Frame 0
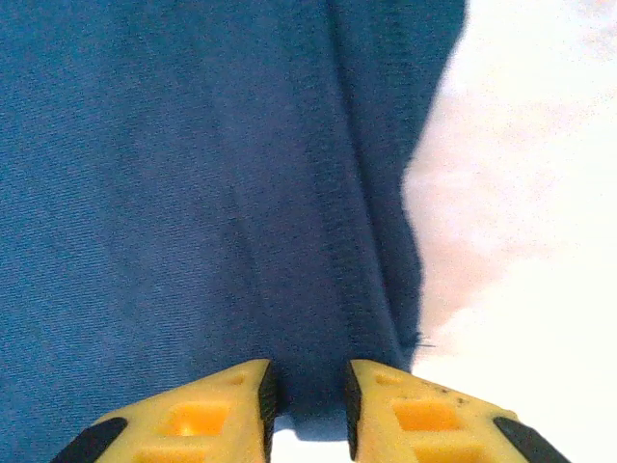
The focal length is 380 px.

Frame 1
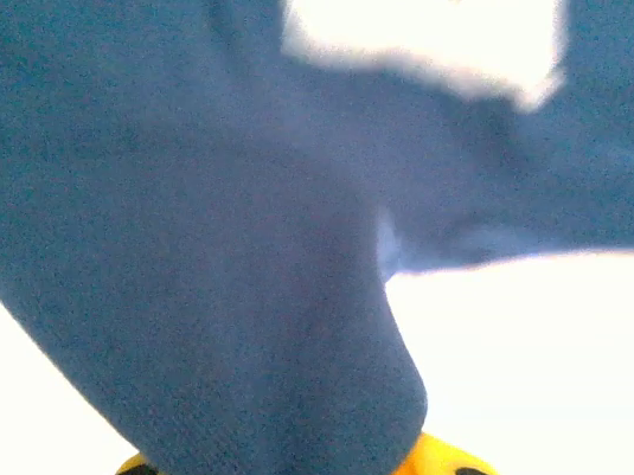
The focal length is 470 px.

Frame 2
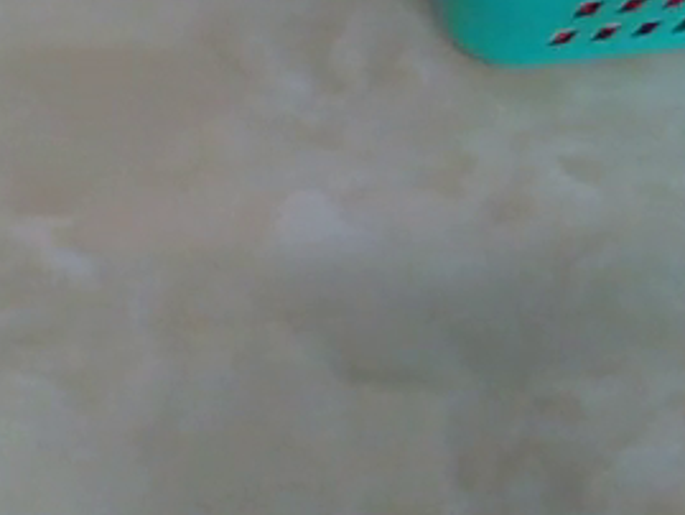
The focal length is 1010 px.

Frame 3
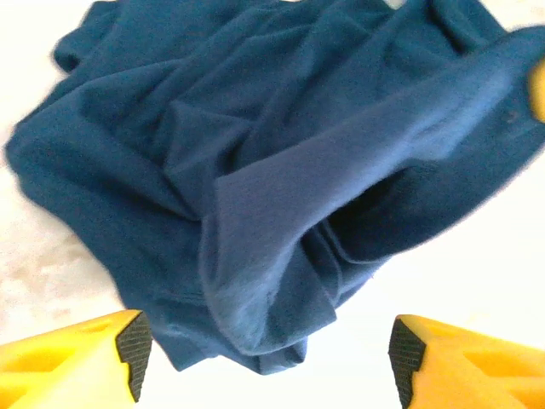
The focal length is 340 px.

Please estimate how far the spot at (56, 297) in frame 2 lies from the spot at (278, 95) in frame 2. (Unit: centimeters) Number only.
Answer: 6.4
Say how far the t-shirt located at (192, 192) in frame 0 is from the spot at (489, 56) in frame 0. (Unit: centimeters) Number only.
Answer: 7.8
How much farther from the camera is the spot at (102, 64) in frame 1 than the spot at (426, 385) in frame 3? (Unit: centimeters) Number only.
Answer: 13.1
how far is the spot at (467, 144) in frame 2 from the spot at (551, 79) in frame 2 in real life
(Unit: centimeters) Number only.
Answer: 3.0
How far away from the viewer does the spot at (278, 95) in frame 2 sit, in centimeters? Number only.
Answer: 22.0
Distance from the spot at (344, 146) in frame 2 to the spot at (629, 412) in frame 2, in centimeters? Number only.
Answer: 8.1
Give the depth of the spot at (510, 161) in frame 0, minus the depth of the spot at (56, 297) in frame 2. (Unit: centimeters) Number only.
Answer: -10.1
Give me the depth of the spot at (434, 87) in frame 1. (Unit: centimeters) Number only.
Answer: 26.0
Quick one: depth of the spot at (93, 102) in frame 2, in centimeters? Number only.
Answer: 21.4
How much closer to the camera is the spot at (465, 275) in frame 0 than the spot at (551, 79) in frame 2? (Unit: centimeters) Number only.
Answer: 13.3
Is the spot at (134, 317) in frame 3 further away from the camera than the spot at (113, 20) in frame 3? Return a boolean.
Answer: False
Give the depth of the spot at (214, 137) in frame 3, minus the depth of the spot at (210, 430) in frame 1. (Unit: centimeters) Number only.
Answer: 15.8
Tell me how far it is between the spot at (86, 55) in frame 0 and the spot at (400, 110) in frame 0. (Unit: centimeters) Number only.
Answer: 7.6
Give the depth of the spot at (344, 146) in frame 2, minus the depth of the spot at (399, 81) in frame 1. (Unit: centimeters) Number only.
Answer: -3.9
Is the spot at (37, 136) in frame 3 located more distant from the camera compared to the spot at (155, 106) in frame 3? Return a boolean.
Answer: False
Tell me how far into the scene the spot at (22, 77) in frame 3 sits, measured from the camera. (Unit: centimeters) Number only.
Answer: 23.8
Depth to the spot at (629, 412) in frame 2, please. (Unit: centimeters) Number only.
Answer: 19.6
